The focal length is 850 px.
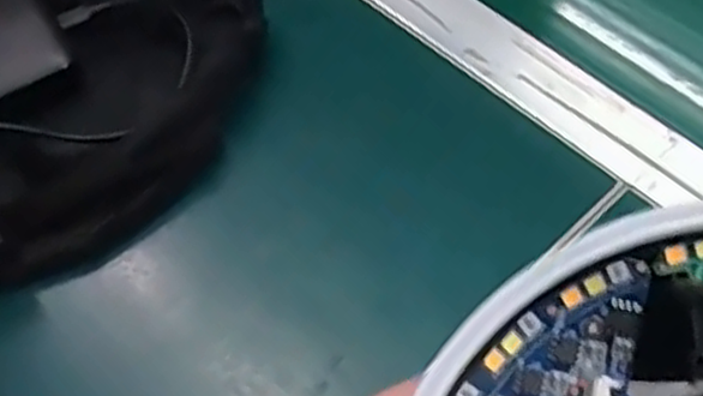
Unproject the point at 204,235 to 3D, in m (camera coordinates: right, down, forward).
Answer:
(-0.064, 0.017, 0.371)

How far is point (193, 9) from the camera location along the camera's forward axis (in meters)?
0.41

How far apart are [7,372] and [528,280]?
0.871ft

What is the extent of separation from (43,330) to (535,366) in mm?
252

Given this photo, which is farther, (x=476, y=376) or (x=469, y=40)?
(x=469, y=40)

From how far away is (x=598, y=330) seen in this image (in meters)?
0.16

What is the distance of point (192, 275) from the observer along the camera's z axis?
1.193ft

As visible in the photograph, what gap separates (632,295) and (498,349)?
2.6cm

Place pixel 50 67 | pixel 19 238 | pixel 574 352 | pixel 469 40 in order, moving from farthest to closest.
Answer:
pixel 469 40
pixel 50 67
pixel 19 238
pixel 574 352

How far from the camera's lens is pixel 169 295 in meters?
0.36

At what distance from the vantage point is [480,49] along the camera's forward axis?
434 millimetres

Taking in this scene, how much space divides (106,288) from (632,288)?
254 mm

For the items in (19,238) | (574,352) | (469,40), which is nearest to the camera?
(574,352)

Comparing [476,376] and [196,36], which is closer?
[476,376]

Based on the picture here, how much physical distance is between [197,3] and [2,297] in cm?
16.5

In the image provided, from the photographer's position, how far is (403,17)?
44.5 cm

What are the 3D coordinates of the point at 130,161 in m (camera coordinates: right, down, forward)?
(-0.096, -0.016, 0.364)

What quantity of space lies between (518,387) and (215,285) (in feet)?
0.73

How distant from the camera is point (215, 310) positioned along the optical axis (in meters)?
0.36

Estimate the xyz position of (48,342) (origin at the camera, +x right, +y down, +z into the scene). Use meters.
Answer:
(-0.126, 0.060, 0.351)

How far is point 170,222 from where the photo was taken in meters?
0.37

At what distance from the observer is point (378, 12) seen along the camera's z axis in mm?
447

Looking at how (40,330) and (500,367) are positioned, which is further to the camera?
(40,330)
